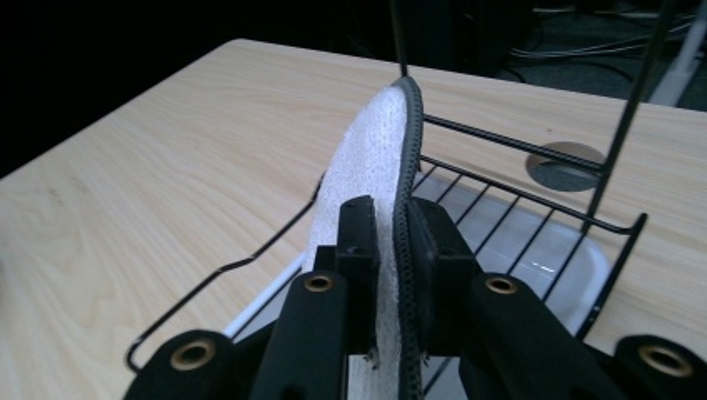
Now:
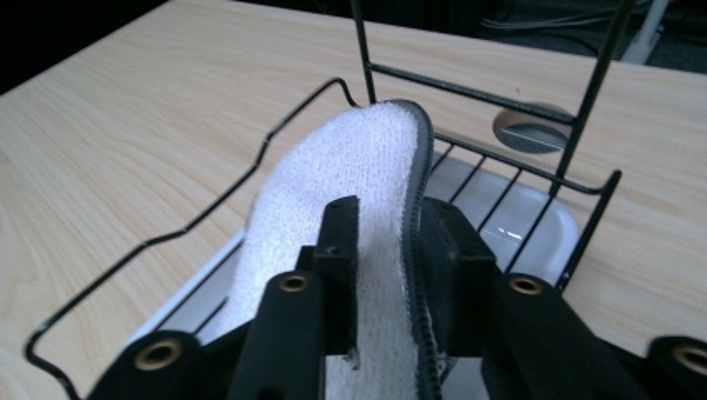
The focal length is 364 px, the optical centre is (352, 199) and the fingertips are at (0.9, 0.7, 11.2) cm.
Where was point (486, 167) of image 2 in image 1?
[520, 205]
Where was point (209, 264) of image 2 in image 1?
[267, 290]
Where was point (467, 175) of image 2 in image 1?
[503, 213]
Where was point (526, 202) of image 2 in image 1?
[558, 239]
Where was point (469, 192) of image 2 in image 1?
[505, 229]
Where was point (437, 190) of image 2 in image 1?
[474, 225]
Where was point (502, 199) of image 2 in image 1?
[536, 235]
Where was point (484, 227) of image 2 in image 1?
[519, 261]
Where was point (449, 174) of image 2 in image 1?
[486, 211]
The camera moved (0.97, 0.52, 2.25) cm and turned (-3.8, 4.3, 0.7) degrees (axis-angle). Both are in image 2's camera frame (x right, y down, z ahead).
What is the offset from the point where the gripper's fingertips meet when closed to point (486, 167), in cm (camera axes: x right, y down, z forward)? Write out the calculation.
Match in image 1: (520, 205)
Lens distortion: small, but the shift is too small to rely on once the turn is undone
Estimated depth ≈ 19.7 cm
Right of the camera = (x - centre x) * depth / focal length = (486 - 352) * 19.7 / 364 = 7.3 cm
Down from the camera = (y - centre y) * depth / focal length = (167 - 199) * 19.7 / 364 = -1.7 cm
Offset = (right, down, depth) - fingertips = (7.3, -1.7, 19.7) - (0.9, 0.7, 11.2) = (6.4, -2.4, 8.5) cm
Between the fingers? no
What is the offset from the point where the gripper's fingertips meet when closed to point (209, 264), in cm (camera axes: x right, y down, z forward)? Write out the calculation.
Match in image 1: (267, 290)
Lens distortion: small
Without the rotation = (267, 290) rotated by (3.8, -4.3, -0.7) degrees = (240, 268)
Parallax in x = 240 - 209 = 31 px
Pixels from centre = 240 - 352 = -112 px
Depth = (focal length * move right - pixels from centre * move ahead) / parallax = (364 * 0.97 - (-112) * 2.25) / 31 = (353.08 - (-252)) / 31 = 605.08 / 31 = 19.5 cm
Right of the camera = (x - centre x) * depth / focal length = (209 - 352) * 19.5 / 364 = -7.7 cm
Down from the camera = (y - centre y) * depth / focal length = (264 - 199) * 19.5 / 364 = 3.5 cm
Offset = (right, down, depth) - fingertips = (-7.7, 3.5, 19.5) - (0.9, 0.7, 11.2) = (-8.6, 2.8, 8.3) cm
Between the fingers? no
